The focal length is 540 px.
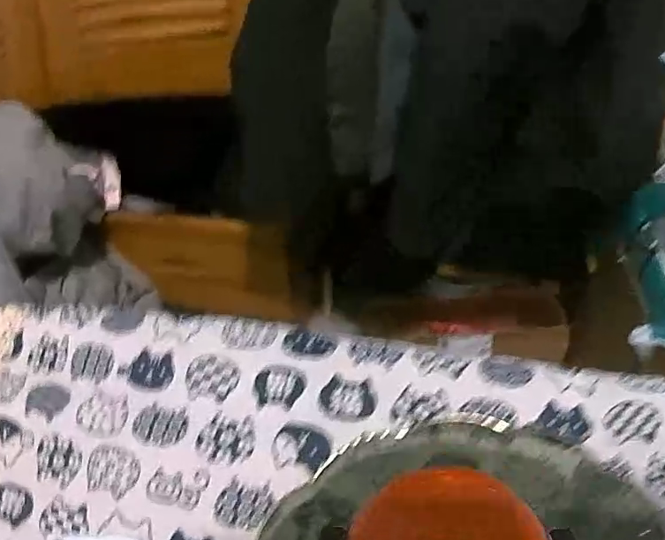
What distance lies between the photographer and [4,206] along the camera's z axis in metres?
0.613

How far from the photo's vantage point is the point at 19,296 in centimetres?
49.0

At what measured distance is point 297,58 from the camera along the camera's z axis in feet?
1.798

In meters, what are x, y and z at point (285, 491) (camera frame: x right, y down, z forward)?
(-0.034, 0.140, 0.328)

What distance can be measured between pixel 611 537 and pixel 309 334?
0.256m

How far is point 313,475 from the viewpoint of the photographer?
1.094 ft

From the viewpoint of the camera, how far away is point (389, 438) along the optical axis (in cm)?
34.4

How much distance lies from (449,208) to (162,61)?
0.431 metres

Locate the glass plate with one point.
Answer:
(632, 512)

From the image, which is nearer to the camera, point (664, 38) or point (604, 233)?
point (664, 38)

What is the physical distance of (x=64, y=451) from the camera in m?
0.351

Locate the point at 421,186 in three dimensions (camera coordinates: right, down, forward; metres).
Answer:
(0.087, -0.086, 0.543)

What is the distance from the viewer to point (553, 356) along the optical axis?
2.383ft

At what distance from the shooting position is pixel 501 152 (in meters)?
0.560

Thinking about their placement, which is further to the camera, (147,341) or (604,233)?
(604,233)

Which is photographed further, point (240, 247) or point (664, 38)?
point (240, 247)

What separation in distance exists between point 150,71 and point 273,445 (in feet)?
1.826

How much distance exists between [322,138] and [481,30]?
0.707ft
